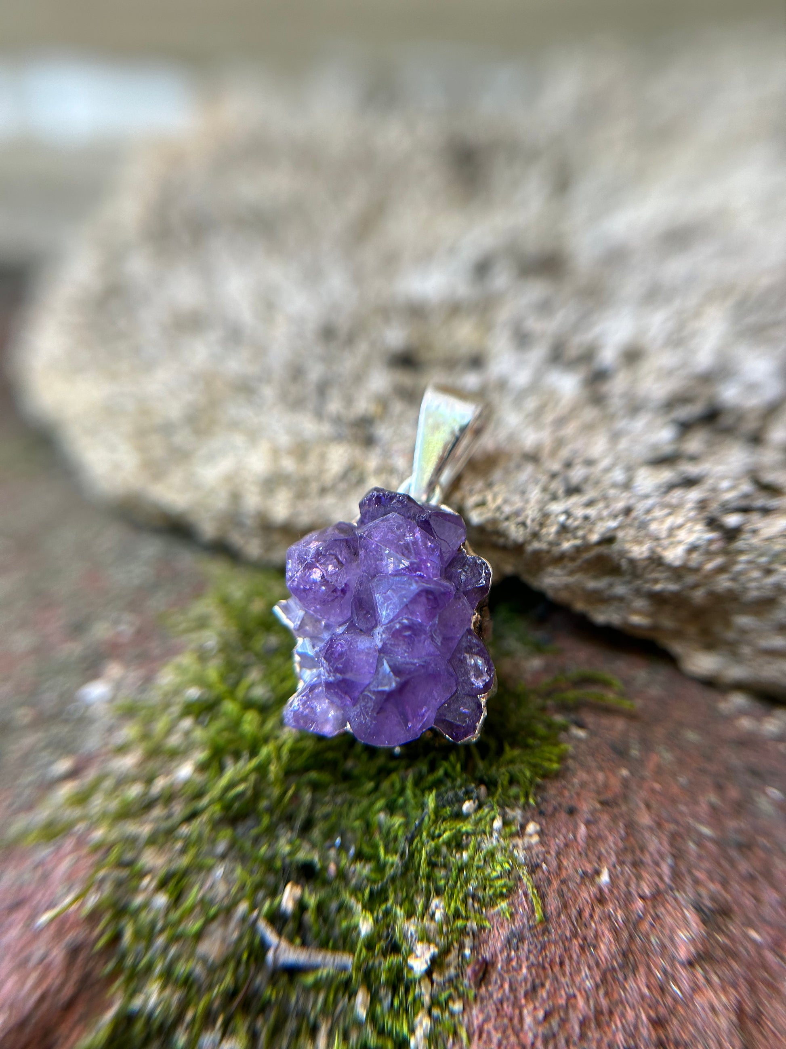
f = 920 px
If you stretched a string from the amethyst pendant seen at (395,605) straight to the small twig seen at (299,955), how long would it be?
2.6 centimeters
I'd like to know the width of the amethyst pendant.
1.5 centimeters
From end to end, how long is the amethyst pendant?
2.7 centimeters
